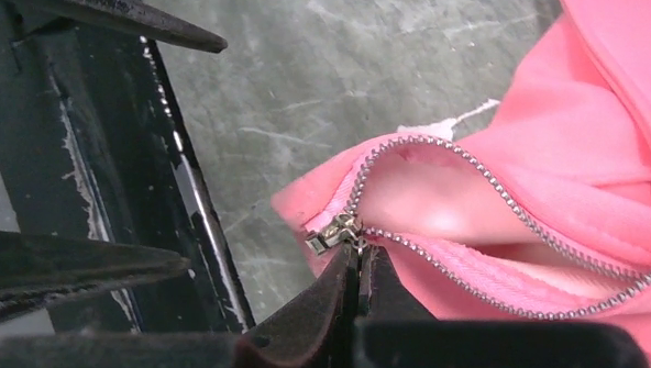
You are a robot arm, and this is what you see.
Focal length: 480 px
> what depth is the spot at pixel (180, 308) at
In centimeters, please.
around 27.9 centimetres
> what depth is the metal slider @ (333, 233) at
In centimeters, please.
around 14.2 centimetres
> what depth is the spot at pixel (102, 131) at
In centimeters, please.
around 29.2 centimetres
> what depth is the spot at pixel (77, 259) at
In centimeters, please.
around 15.9 centimetres
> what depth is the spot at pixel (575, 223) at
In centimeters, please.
around 13.7 centimetres
